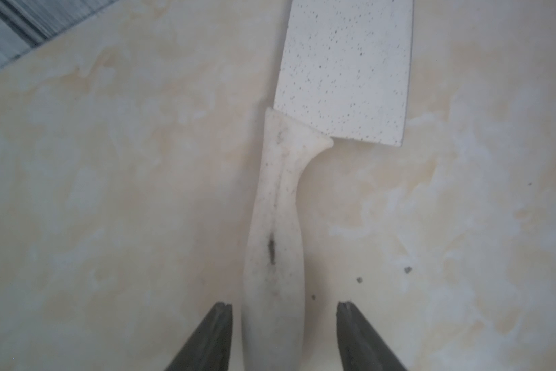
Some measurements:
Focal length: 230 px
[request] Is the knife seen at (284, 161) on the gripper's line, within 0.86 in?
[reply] nope
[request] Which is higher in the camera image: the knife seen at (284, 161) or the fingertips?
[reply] The knife seen at (284, 161) is higher in the camera image.
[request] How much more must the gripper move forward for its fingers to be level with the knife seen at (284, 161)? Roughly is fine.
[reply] Roughly 1 in ahead of the tips.
